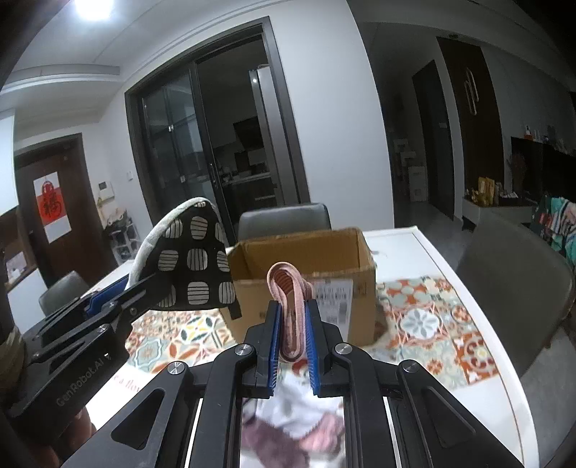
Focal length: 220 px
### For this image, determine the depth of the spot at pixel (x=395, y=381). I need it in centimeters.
About 6cm.

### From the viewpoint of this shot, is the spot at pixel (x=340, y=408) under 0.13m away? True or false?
False.

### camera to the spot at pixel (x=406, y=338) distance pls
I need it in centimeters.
About 31cm.

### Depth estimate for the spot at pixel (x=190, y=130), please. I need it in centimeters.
About 156cm.

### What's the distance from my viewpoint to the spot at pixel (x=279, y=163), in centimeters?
About 165cm.

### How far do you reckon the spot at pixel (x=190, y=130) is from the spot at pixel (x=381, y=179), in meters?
About 1.58m.

